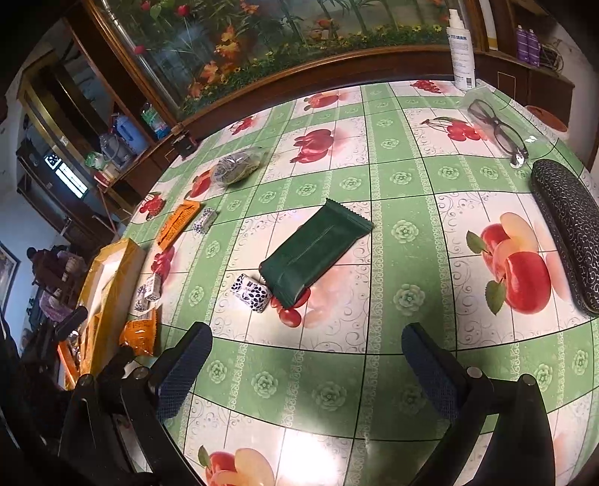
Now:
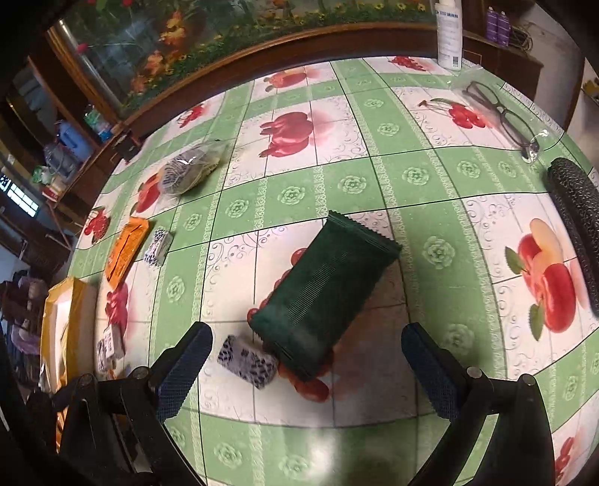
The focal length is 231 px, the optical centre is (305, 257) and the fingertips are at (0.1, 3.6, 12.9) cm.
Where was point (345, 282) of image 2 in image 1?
[326, 245]
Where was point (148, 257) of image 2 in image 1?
[196, 226]
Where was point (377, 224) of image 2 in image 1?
[361, 210]
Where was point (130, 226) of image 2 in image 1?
[184, 205]
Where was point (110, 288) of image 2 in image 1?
[159, 250]
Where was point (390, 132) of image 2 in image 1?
[391, 145]
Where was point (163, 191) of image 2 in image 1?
[214, 181]
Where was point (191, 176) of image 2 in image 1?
[237, 172]
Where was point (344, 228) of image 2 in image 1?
[334, 211]
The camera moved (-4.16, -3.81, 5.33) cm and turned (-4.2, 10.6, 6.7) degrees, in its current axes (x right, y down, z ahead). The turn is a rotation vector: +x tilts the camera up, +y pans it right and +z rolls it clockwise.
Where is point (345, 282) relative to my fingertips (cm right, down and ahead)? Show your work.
Match in image 1: (326, 245)
Lens distortion: small
Corrected for the turn = (326, 245) rotated by (4.2, -10.6, -6.7) degrees = (281, 228)
Shift in x = 281 - 345 = -64 px
Pixels from centre = 281 - 305 = -24 px
Depth = (focal length · move right - pixels from centre · move ahead) / shift = (231 · (-4.16) - (-24) · 5.33) / (-64) = (-960.96 - (-127.92)) / (-64) = -833.04 / (-64) = 13.0 cm
Right of the camera = (x - centre x) · depth / focal length = (345 - 305) · 13.0 / 231 = 2.3 cm
Down from the camera = (y - centre y) · depth / focal length = (282 - 257) · 13.0 / 231 = 1.4 cm
Offset = (right, down, depth) - fingertips = (2.3, 1.4, 13.0) - (0.1, 3.6, 12.9) = (2.2, -2.2, 0.1) cm
Is that point where the fingertips would close? no
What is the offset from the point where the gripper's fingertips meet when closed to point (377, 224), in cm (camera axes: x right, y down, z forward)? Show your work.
Match in image 1: (361, 210)
Lens distortion: small
Corrected for the turn = (361, 210) rotated by (4.2, -10.6, -6.7) degrees = (311, 190)
Shift in x = 311 - 377 = -66 px
Pixels from centre = 311 - 305 = 6 px
Depth = (focal length · move right - pixels from centre · move ahead) / shift = (231 · (-4.16) - 6 · 5.33) / (-66) = (-960.96 - 31.98) / (-66) = -992.94 / (-66) = 15.0 cm
Right of the camera = (x - centre x) · depth / focal length = (377 - 305) · 15.0 / 231 = 4.7 cm
Down from the camera = (y - centre y) · depth / focal length = (224 - 257) · 15.0 / 231 = -2.1 cm
Offset = (right, down, depth) - fingertips = (4.7, -2.1, 15.0) - (0.1, 3.6, 12.9) = (4.6, -5.7, 2.1) cm
Is that point where the fingertips would close? no
